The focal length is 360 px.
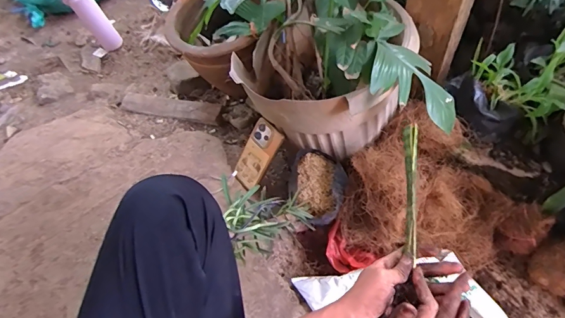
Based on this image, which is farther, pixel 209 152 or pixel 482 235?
pixel 209 152

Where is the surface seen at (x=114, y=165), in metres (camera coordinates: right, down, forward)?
(-0.420, 0.017, 0.906)

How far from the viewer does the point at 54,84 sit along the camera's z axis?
3.849ft

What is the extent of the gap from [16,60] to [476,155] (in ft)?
4.983

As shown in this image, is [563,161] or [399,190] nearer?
[399,190]

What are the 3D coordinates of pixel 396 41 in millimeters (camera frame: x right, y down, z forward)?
(199, -206, 635)

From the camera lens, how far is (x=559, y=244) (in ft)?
2.097

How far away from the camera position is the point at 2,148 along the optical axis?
39.89 inches

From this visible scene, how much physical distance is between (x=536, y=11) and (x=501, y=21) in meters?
0.085

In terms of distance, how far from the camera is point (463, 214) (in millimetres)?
703

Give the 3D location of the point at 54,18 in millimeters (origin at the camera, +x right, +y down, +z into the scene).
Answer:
(-863, -533, 1371)

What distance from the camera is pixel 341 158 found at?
0.765 meters

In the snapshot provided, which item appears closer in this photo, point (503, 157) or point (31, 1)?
point (503, 157)

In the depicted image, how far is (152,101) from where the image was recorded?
106.5 centimetres

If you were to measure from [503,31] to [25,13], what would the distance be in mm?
1647

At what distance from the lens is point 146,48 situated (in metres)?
1.270

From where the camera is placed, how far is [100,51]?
4.253 ft

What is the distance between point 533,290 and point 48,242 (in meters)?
0.999

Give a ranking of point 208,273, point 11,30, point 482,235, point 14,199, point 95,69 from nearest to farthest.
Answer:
point 208,273, point 482,235, point 14,199, point 95,69, point 11,30

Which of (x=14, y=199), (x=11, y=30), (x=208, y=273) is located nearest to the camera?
(x=208, y=273)

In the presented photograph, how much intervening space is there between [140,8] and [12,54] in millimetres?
488

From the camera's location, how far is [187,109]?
3.337 ft

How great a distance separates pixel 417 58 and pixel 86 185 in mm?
796
